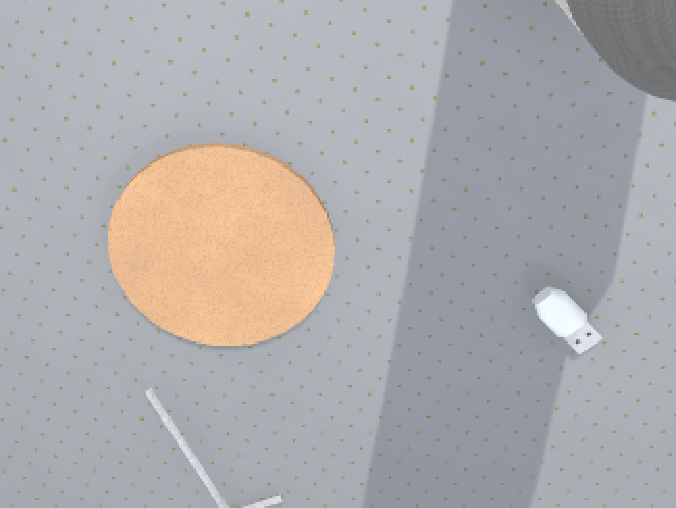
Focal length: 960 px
Question: I want to know how far the USB stick at pixel column 566, row 319 is from the camera.
Answer: 38.8cm

Question: I want to know how far the coaster at pixel column 221, row 244 is from the camera.
Answer: 37.8cm

Question: I want to know how far the hex key at pixel column 202, row 473 is from the camera.
Answer: 43.7cm

Question: I want to know how far the spot at column 402, row 382 is from the camera.
Answer: 41.5cm

Question: I want to know how far the spot at column 446, row 492 is from the camera.
Answer: 44.5cm

Question: I want to know how far the spot at column 325, row 363 is from the camera.
Answer: 41.1cm

Question: Is the spot at column 458, row 161 at less than 80cm from the camera? (Y/N)
Answer: Y

